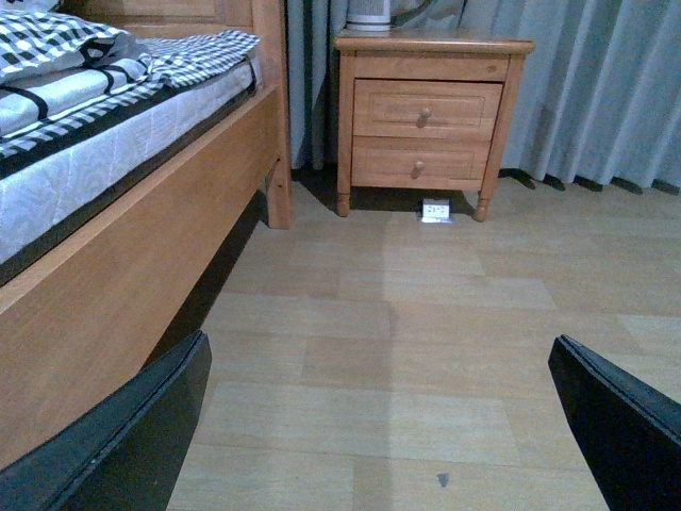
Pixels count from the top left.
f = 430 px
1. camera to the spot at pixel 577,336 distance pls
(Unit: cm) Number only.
82.6
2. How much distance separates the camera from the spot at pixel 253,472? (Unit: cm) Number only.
59.5
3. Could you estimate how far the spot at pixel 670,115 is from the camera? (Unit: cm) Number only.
132.7
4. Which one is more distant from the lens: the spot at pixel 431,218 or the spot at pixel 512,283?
spot at pixel 431,218
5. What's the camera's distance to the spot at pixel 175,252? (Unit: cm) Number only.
53.8
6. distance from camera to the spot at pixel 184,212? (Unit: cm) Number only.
56.2
